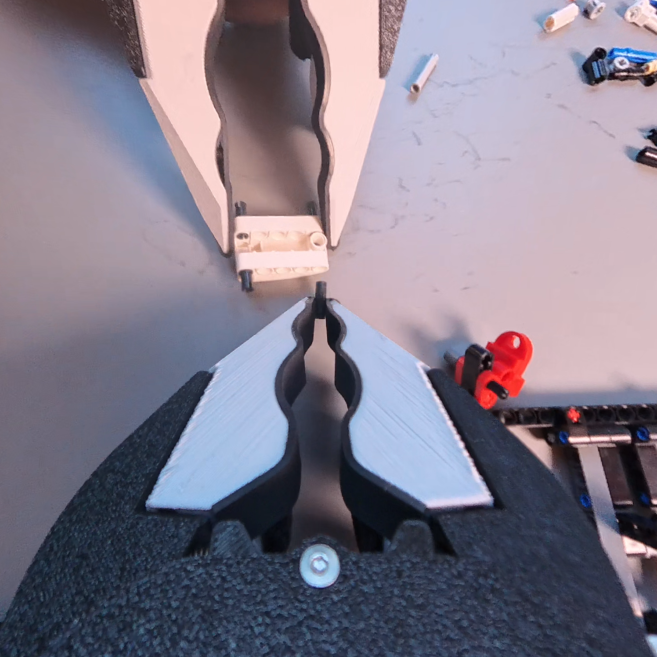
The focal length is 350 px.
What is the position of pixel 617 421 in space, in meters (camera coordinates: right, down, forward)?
(0.115, 0.038, 0.141)

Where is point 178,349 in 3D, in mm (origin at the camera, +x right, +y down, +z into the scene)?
(-66, 10, 154)

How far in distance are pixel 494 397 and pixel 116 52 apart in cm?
24.9

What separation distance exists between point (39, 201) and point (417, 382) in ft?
0.63

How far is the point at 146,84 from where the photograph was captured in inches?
4.61

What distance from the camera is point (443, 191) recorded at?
176mm

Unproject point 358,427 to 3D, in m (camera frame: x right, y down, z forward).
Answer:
(0.007, 0.022, 0.079)

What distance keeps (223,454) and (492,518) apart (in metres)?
0.05

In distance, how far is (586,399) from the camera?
0.15 meters

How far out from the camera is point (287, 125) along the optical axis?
18.2 centimetres

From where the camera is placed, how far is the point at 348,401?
107 millimetres

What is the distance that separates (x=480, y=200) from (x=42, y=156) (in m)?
0.21

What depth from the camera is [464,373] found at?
14.2 cm

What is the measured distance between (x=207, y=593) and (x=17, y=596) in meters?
0.03

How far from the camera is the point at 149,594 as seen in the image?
47 mm

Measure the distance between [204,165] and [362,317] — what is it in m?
0.09

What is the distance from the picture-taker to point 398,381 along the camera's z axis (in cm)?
9.2

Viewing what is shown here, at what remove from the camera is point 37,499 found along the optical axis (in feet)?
0.45
